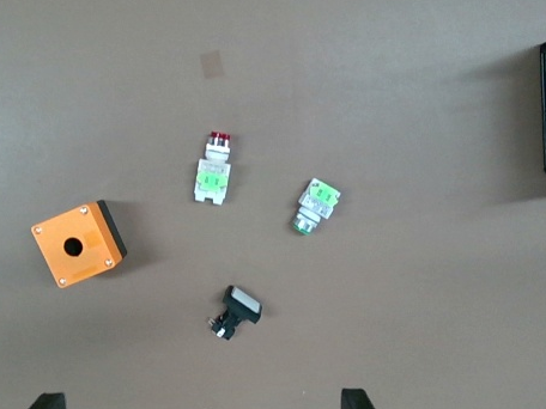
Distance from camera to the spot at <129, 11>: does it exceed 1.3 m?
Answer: no
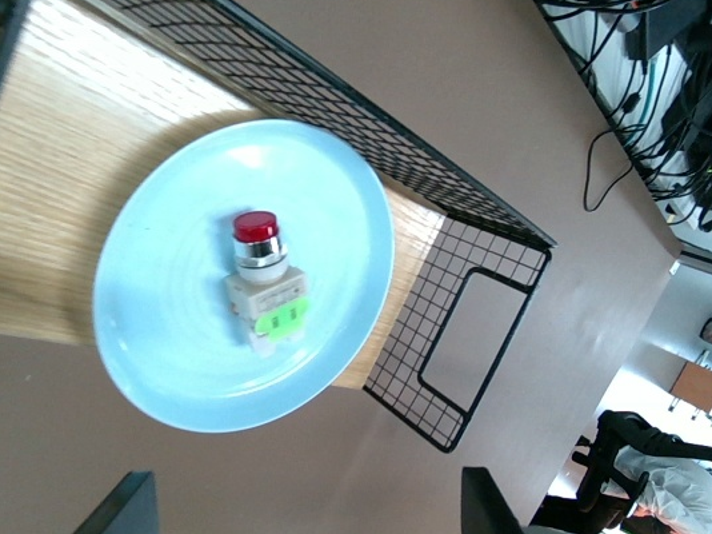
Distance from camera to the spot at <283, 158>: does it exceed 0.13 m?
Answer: yes
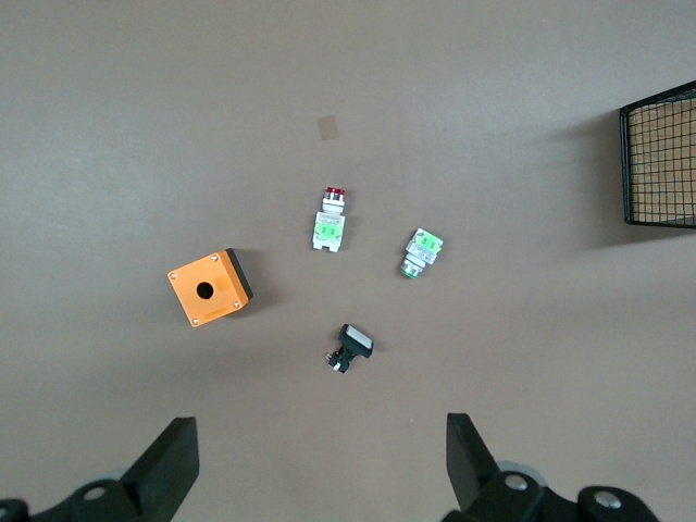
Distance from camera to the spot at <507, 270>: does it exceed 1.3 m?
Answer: no
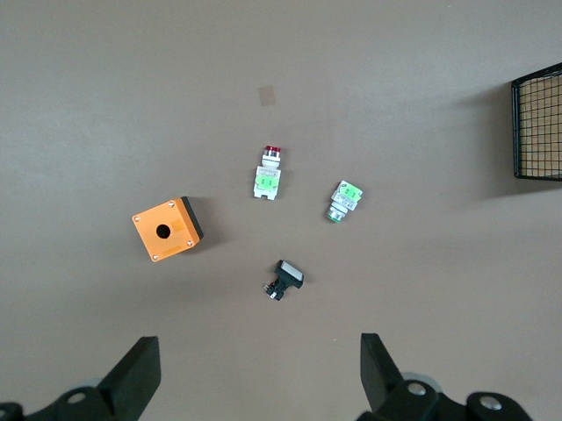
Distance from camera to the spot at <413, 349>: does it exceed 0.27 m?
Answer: yes
